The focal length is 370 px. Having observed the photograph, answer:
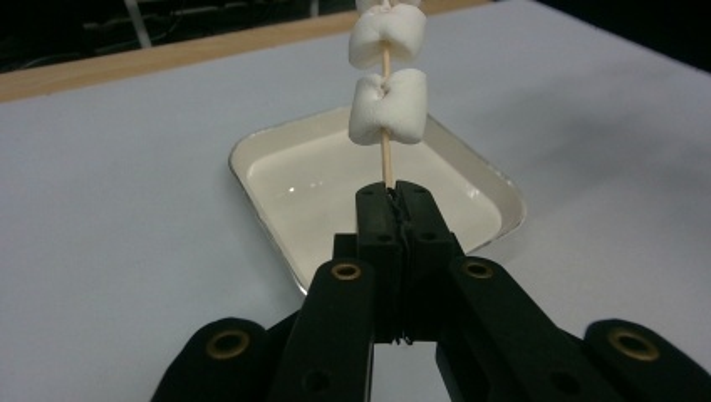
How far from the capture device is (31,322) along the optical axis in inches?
6.82

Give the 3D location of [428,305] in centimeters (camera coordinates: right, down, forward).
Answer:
(1.6, 2.3, 8.0)

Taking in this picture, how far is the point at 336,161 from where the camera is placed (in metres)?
0.261

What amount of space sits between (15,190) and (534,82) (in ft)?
1.408

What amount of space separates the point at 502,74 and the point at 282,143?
24.5cm

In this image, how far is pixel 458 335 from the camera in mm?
69

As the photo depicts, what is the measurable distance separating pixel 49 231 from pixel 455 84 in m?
0.333

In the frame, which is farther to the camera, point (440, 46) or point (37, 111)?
point (440, 46)

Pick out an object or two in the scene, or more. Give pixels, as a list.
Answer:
- shallow white tray (252,180)
- thin wooden skewer (386,164)

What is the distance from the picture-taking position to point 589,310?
0.196 metres

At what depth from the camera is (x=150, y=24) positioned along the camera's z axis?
1704 millimetres

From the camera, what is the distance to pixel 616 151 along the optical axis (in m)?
0.294

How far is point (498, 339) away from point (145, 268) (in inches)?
7.76

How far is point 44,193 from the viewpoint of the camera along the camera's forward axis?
22.8 cm

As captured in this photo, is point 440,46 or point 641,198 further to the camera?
point 440,46

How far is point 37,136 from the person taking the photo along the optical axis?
264mm

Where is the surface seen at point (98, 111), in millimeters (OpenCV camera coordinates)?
(-206, -72, 288)
